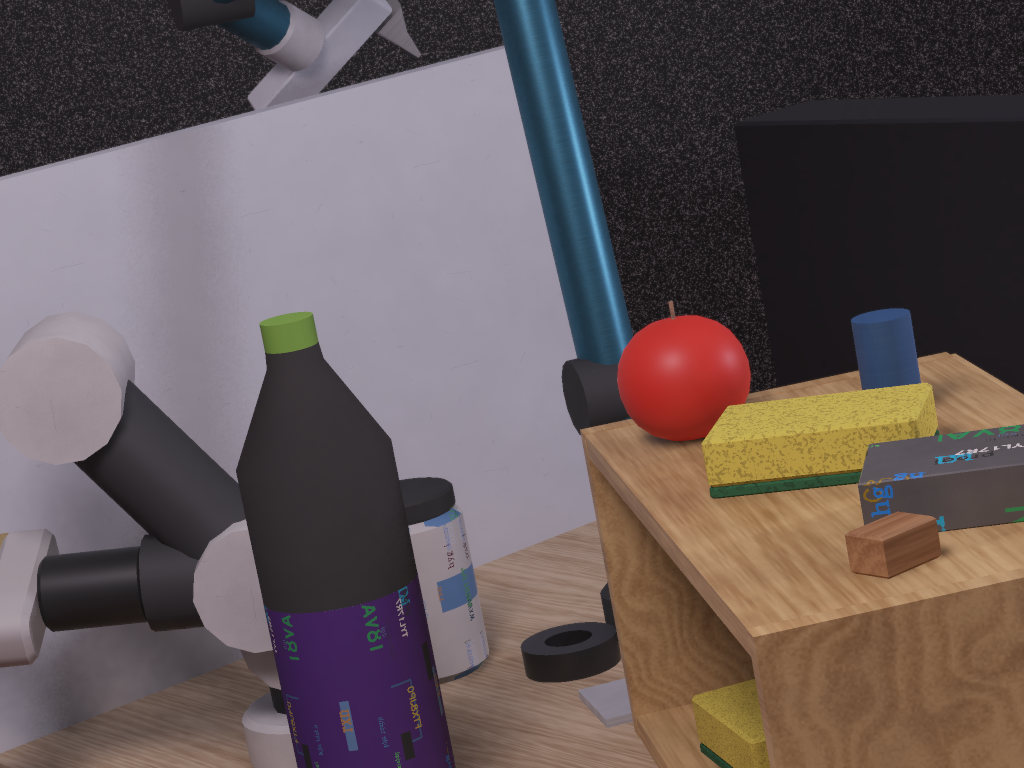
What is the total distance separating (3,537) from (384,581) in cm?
36.5

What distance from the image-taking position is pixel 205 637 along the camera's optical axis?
2.069 m

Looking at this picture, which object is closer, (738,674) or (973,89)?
(738,674)

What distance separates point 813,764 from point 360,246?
2.935ft

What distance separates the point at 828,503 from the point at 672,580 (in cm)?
28.1

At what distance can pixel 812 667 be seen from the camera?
4.283ft

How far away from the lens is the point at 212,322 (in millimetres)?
2058

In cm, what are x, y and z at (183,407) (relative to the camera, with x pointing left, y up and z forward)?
(23.0, -1.6, 204.7)

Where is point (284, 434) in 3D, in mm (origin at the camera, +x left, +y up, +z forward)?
(124, -27, 1592)

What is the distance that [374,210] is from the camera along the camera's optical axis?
7.009 feet

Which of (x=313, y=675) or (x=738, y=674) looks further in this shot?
(x=738, y=674)

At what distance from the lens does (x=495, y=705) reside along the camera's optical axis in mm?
1884

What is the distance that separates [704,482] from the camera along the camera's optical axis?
1577mm

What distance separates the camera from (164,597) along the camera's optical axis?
1.784 metres

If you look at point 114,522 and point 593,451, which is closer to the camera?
point 593,451

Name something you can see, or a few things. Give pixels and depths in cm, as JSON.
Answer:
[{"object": "bottle", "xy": [337, 567], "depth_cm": 159.5}, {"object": "sponge", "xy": [810, 438], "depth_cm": 151.7}]

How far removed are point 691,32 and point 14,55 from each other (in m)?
0.996

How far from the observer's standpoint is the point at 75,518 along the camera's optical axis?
2.000 metres
